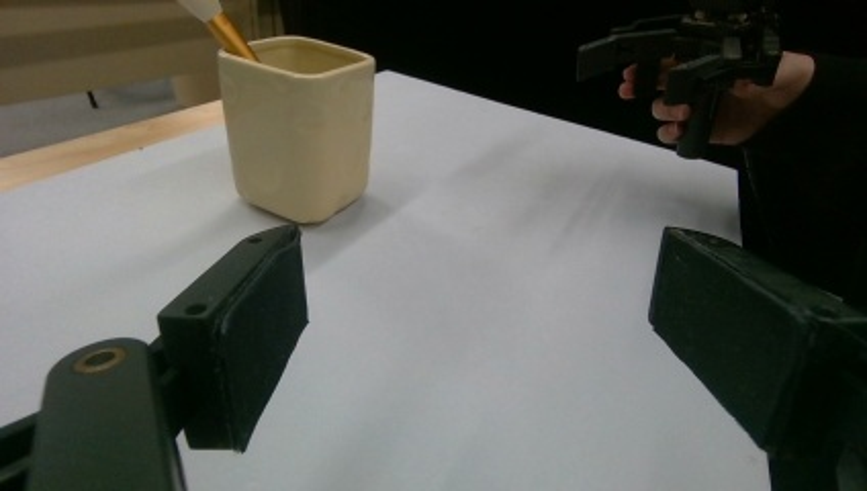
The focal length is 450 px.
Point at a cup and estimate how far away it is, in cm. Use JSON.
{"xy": [299, 95], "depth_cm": 26.6}
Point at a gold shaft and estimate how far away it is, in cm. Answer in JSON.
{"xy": [221, 25], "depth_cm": 27.1}
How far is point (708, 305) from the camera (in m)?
0.08
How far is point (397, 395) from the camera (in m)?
0.23
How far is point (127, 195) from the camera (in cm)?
33.3
